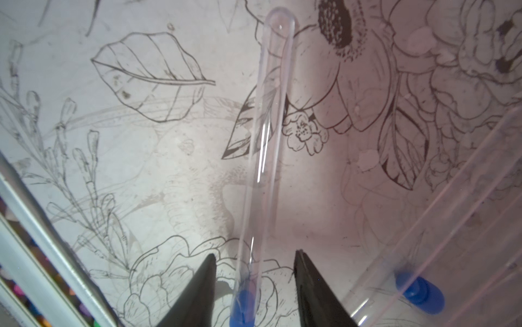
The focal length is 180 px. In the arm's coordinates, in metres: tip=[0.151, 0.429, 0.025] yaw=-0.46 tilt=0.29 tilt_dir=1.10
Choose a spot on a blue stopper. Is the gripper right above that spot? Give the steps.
Blue stopper: pixel (245, 300)
Going straight down, the gripper lands at: (257, 246)
Gap right in the picture: about -0.007 m
Gap up in the picture: about -0.030 m
Picture right, in the arm's axes = (cos(yaw), sin(yaw)) = (cos(-0.46), sin(-0.46)) = (0.896, -0.444)
Picture up, in the arm's axes = (-sin(yaw), cos(yaw)) = (0.444, 0.896)
Move = gap right * picture right + gap up * picture up = -0.007 * (0.896, -0.444) + (-0.030) * (0.444, 0.896) = (-0.020, -0.024) m
Target = tip + move = (0.151, 0.429) + (-0.020, -0.024) = (0.131, 0.405) m
Distance to move = sqrt((-0.020)^2 + (-0.024)^2) = 0.031 m
Lined up (within 0.02 m)? 0.031 >= 0.02, so no
